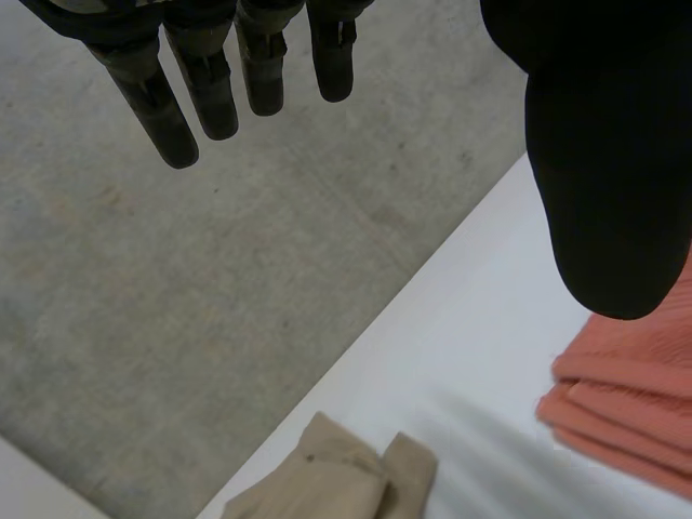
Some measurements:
By how much does the camera's distance to point (13, 149) exceed its distance to point (539, 236)?
a. 10.8 in b. 7.6 in c. 3.7 in d. 5.3 in
c
distance from camera to point (52, 318)?
a. 41.9 in b. 22.8 in
b
is point (441, 479) further away than 16 in from cam
a. Yes b. No
b
Is point (235, 336) less than 10 in from the camera?
a. No b. Yes
a
Work out how far point (258, 456) is from the camera's viewpoint.
a. 41.6 in b. 24.3 in c. 71.4 in d. 14.1 in
b
How far does the camera sit from point (2, 120)?
a. 8.3 in b. 13.6 in c. 22.3 in
c
